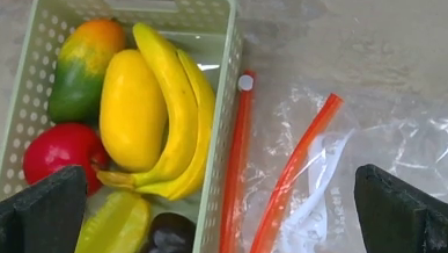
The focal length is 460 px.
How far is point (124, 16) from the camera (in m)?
0.47
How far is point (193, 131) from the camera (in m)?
0.40
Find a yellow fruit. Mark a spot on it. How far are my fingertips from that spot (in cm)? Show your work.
Where the fingertips would meet: pixel (219, 174), depth ≈ 15.0 cm
Yellow fruit: pixel (134, 107), depth ≈ 43.3 cm
Ahead = object depth - fingertip depth = 43.3 - 15.0 = 28.3 cm
Right of the fingertips ≈ -8.3 cm
Down from the fingertips ≈ -3.3 cm
Distance = √(ahead² + right² + down²) = √(28.3² + (-8.3)² + (-3.3)²) = 29.7 cm
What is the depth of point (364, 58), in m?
0.45
